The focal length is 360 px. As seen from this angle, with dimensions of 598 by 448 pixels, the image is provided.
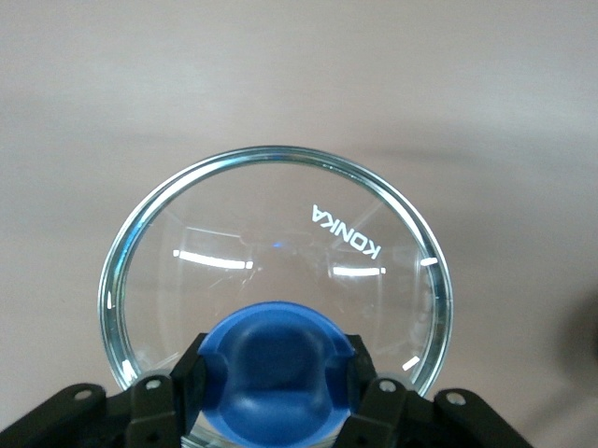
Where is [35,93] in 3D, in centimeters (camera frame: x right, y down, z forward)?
(-29.0, -14.6, 39.1)

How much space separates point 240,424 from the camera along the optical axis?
0.134 m

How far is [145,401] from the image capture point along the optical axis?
104 mm

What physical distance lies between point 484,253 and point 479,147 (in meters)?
0.123

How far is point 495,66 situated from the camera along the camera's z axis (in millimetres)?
360

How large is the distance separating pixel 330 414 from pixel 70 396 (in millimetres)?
87

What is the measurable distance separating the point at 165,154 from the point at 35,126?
14.9 cm

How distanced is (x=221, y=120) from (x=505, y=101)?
29.7cm

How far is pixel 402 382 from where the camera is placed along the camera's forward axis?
0.118 meters

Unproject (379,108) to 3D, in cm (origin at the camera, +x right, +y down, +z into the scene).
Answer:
(8.1, -12.5, 37.8)

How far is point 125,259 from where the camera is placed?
170 mm

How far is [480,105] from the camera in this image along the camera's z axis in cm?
37.2

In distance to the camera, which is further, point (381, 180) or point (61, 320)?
point (61, 320)

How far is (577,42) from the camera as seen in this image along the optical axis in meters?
0.350

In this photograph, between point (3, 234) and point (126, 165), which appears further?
point (3, 234)

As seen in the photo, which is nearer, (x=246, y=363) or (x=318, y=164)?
(x=246, y=363)

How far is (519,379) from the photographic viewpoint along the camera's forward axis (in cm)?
46.5

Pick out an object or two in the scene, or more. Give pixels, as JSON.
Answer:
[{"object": "glass lid", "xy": [279, 232]}]
